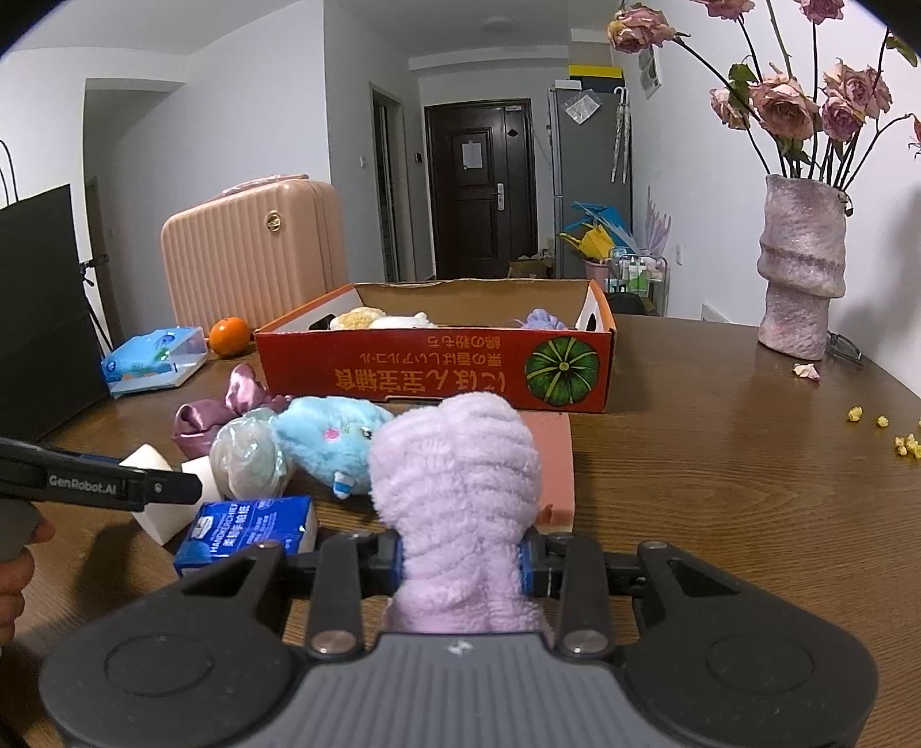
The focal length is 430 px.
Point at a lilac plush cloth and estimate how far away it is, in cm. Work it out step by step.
Location: (455, 471)
Endpoints: (381, 518), (537, 510)
Size in the image = √((537 - 381)² + (518 - 510)²) = 156 px
Real size ≈ 4.2 cm
Depth = focal length · real size / size in the image = 430 · 4.2 / 156 = 11.6 cm
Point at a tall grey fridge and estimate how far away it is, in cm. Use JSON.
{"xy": [583, 149], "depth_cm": 243.4}
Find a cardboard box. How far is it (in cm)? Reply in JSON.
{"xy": [478, 346], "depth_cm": 33.2}
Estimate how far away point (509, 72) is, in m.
3.46
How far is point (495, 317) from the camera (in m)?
0.55
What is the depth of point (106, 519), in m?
0.24
